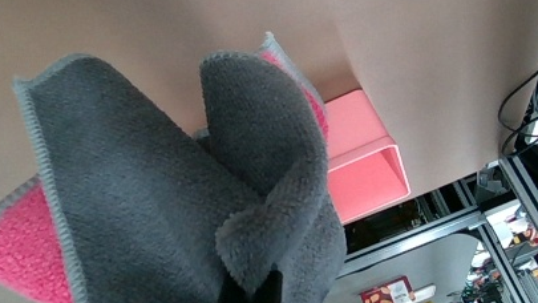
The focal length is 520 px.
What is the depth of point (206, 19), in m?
0.511
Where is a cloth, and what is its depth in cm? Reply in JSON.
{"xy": [157, 211], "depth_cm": 18.2}
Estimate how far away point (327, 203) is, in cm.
18.6
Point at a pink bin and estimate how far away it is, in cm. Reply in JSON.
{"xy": [367, 178], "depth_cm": 85.1}
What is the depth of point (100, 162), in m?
0.189
